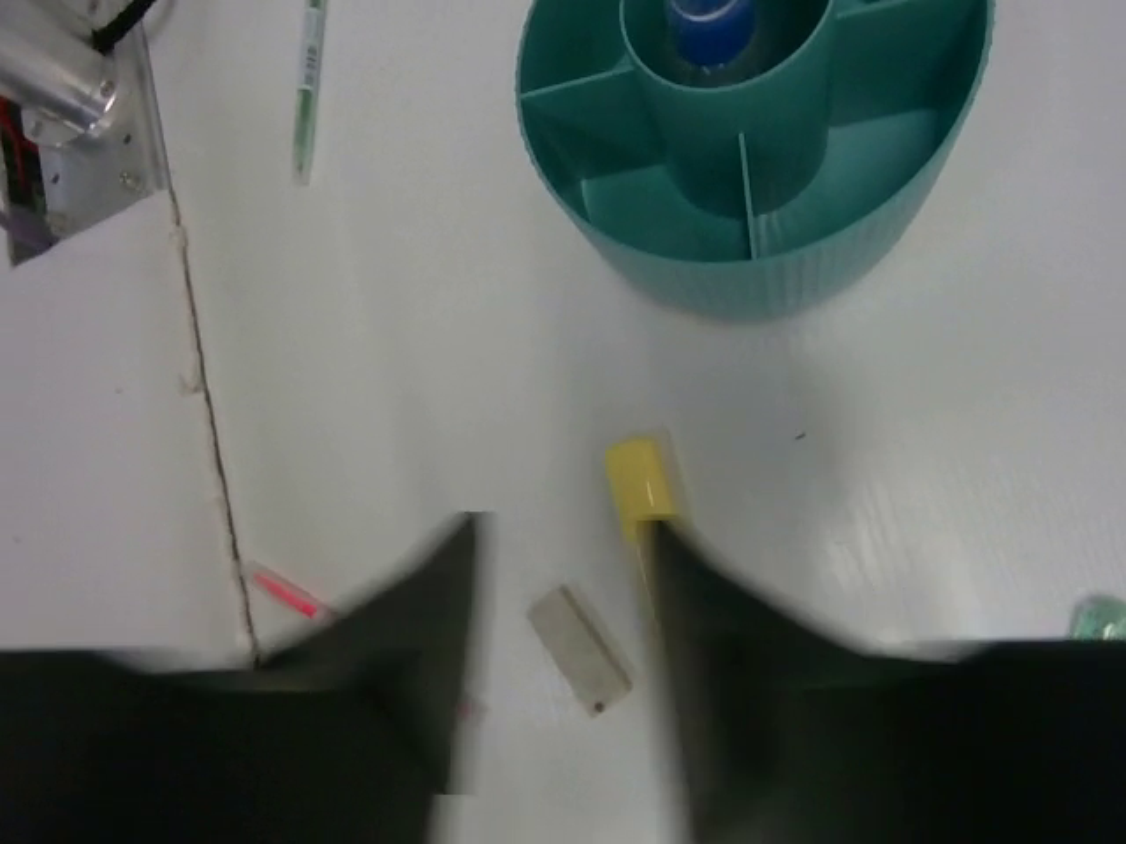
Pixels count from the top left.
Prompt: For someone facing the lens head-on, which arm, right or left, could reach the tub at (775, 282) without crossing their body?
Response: left

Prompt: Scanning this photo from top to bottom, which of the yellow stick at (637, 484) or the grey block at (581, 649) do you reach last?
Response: the grey block

